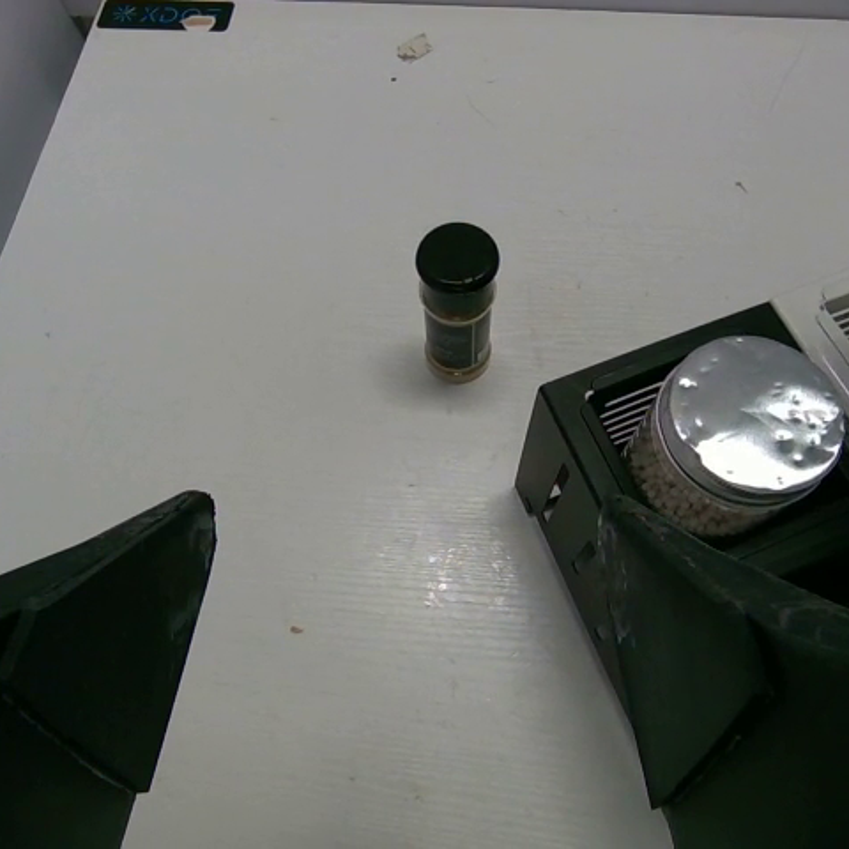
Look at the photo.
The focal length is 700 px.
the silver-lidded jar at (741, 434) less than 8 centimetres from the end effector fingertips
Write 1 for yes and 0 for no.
0
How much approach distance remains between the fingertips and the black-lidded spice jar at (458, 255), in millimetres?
198
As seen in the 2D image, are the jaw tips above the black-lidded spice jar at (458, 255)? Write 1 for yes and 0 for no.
0
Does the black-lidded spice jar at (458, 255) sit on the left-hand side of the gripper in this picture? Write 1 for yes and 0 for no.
0
